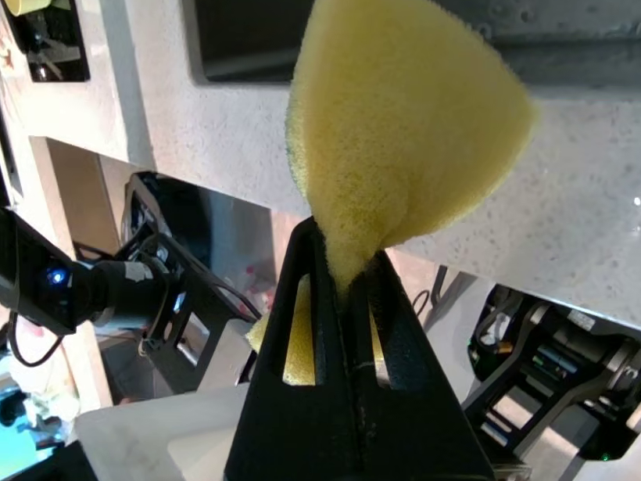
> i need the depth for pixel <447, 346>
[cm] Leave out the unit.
115.9
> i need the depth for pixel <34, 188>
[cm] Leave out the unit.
119.0
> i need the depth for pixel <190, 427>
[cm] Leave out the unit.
36.4
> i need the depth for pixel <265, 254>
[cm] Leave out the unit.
204.0
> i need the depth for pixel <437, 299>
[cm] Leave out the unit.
117.5
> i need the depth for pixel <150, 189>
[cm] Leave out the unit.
221.5
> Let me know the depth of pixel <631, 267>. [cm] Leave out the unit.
22.9
